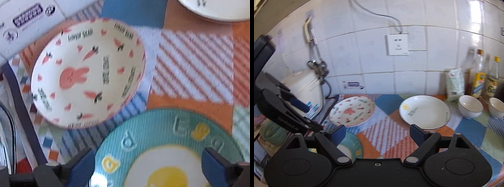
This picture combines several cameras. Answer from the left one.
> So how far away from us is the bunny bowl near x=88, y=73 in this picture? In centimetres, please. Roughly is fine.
39cm
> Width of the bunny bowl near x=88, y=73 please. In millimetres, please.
196mm
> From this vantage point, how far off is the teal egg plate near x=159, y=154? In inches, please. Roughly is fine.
12in
